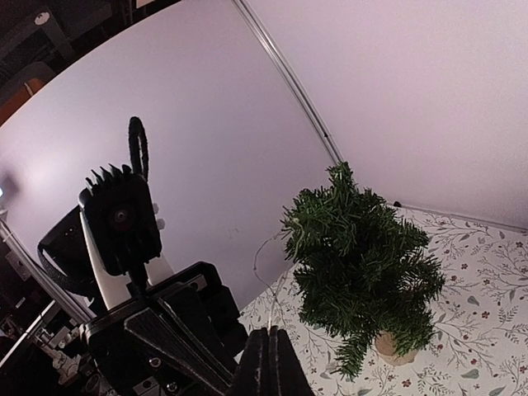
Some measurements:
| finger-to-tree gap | 9.5 in |
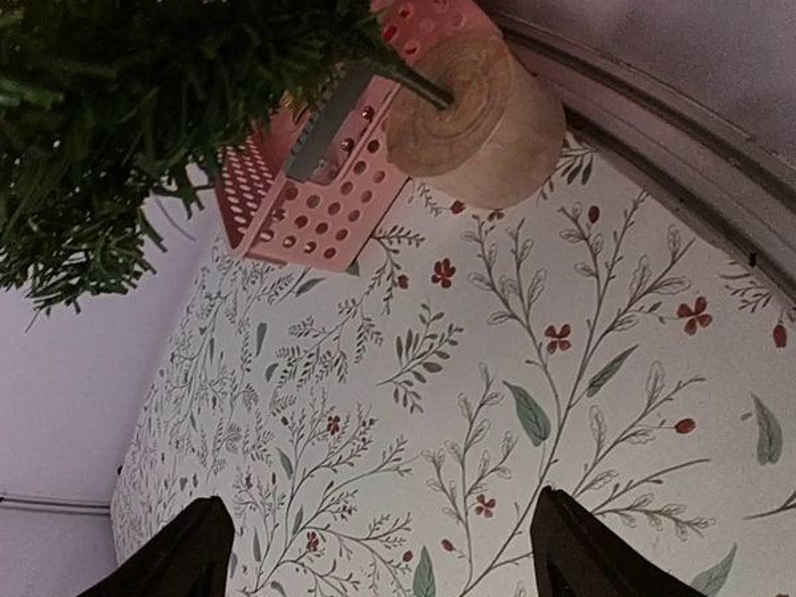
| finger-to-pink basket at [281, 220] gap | 7.6 in |
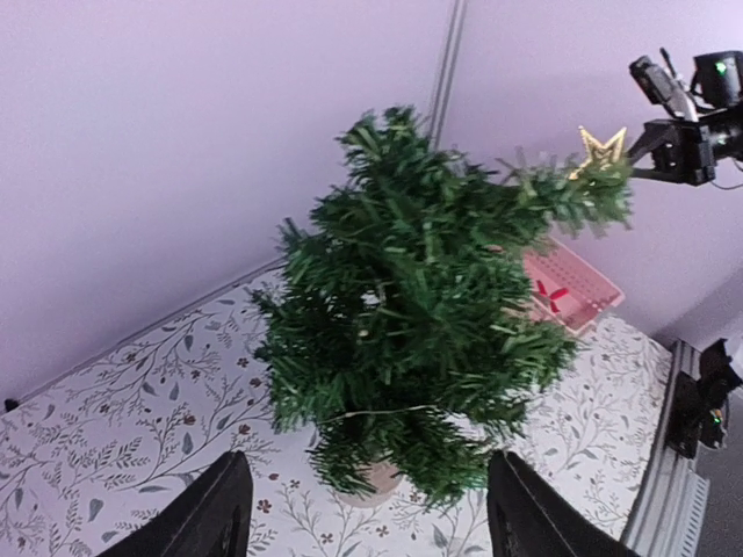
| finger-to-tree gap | 3.9 in |
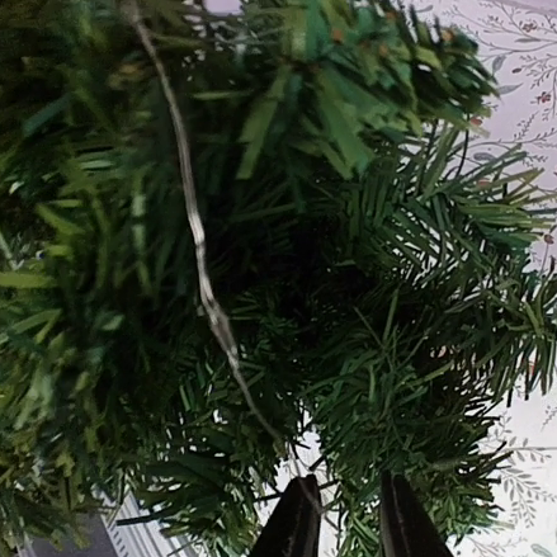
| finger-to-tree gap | 3.8 in |
